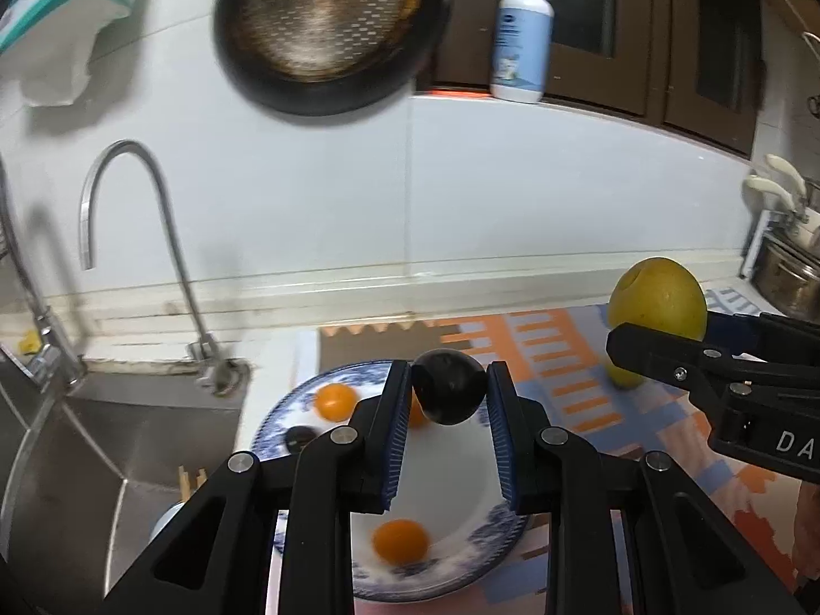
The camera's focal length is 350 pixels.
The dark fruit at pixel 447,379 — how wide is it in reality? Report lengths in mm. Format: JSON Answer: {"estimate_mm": 24}
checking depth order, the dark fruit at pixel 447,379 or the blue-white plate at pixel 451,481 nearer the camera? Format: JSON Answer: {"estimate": "dark fruit"}
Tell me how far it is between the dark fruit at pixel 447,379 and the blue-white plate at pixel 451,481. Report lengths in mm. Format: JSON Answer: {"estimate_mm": 157}
